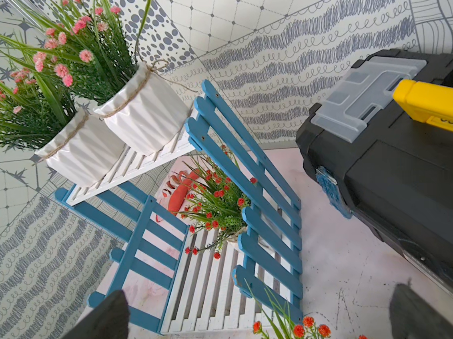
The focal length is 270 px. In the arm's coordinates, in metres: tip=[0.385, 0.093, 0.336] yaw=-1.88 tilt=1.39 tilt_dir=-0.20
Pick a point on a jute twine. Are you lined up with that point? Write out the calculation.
Jute twine: at (84, 120)
Spot straight below the gripper: below the image
Gap right in the image: about -0.272 m
Gap up in the image: about 0.284 m
Image right, in the arm's axes = (cos(yaw), sin(yaw)) = (cos(-1.88), sin(-1.88)) = (-0.304, -0.953)
Image up, in the arm's axes = (-sin(yaw), cos(yaw)) = (0.953, -0.304)
Move = gap right * image right + gap up * image up = -0.272 * (-0.304, -0.953) + 0.284 * (0.953, -0.304) = (0.353, 0.173) m
Goal = tip + move = (0.385, 0.093) + (0.353, 0.173) = (0.738, 0.266) m
Length of the move = sqrt(0.353^2 + 0.173^2) = 0.393 m
Lined up (within 0.02 m)? 0.393 >= 0.02, so no
